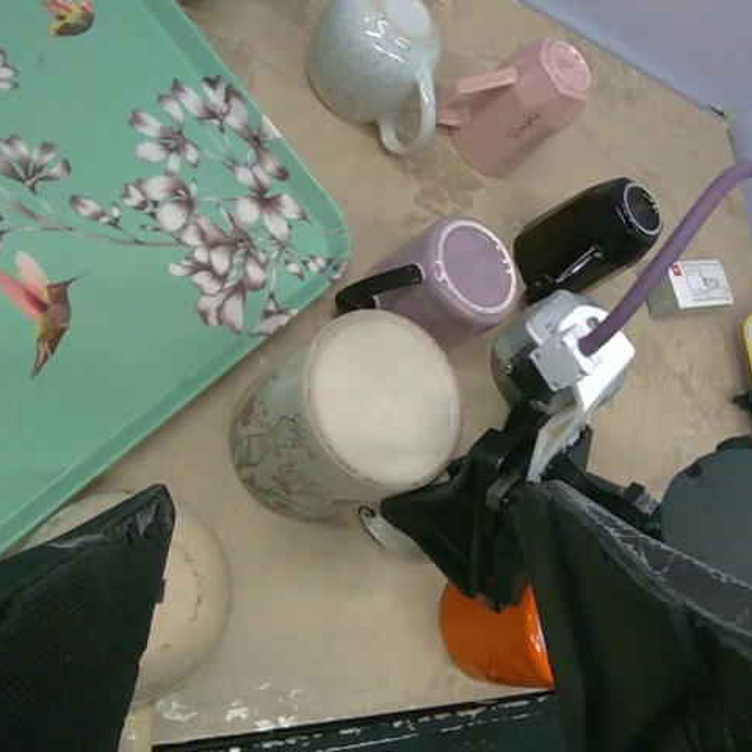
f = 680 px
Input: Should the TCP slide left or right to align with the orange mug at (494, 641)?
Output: right
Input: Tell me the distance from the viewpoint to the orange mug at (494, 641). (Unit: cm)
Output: 43.0
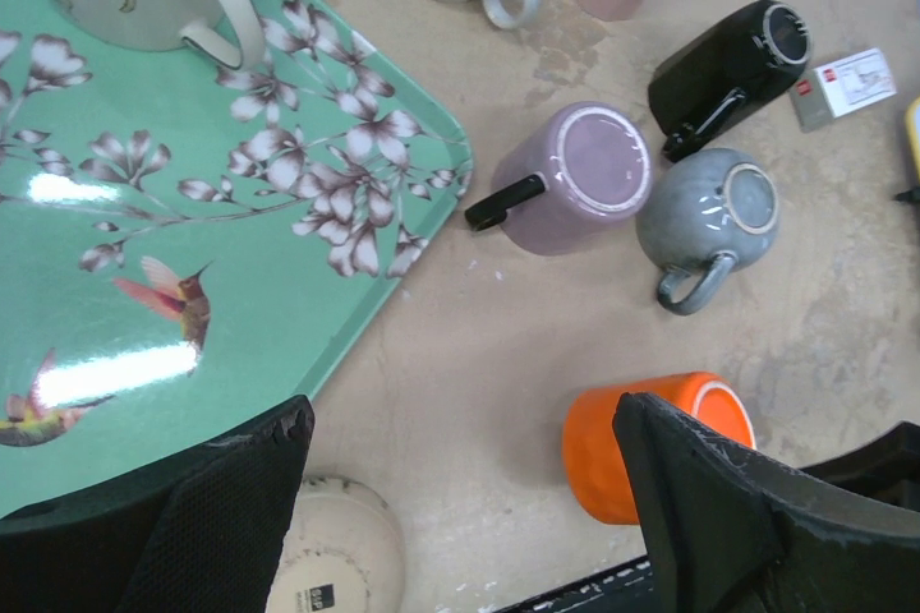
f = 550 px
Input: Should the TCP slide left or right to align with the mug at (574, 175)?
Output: right
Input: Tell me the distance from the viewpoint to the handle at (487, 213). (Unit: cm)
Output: 35.9
